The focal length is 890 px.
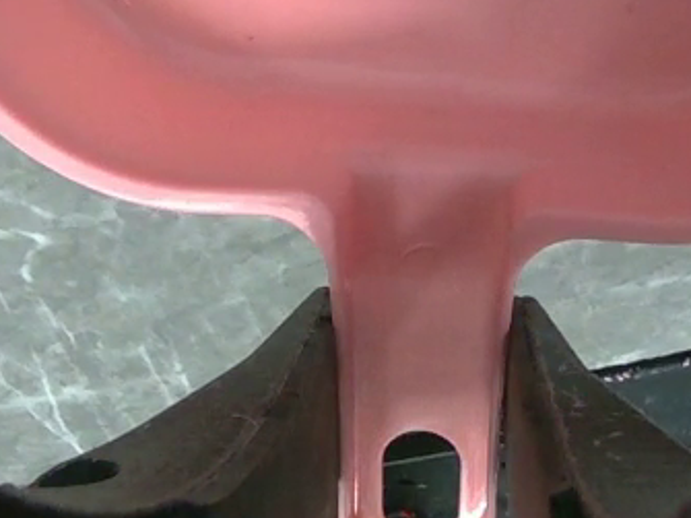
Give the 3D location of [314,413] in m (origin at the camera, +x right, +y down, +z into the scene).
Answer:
(-0.003, 0.018, 0.105)

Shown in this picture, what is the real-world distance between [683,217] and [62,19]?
0.302 feet

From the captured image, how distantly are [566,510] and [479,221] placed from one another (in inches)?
2.50

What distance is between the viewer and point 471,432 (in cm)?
13.5

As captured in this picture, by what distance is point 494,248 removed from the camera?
0.123m

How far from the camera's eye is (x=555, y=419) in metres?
0.089

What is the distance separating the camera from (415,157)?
0.408ft

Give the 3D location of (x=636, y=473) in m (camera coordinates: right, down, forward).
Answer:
(0.025, 0.018, 0.075)

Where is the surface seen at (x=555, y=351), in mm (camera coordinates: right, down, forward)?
(27, 12, 111)

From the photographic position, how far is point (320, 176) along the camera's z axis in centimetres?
12.4

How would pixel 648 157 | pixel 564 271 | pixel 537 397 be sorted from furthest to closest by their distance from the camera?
1. pixel 564 271
2. pixel 648 157
3. pixel 537 397

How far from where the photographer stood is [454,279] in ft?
0.416

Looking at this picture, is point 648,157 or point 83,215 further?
point 83,215

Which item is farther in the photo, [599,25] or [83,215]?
[83,215]

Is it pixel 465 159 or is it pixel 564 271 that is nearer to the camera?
pixel 465 159

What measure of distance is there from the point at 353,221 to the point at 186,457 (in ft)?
0.169

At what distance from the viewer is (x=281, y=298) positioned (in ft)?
0.868

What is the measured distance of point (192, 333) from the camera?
0.285 meters

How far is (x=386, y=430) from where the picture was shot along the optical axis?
0.139m

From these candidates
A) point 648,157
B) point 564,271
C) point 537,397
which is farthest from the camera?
point 564,271

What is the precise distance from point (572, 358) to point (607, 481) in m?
0.038
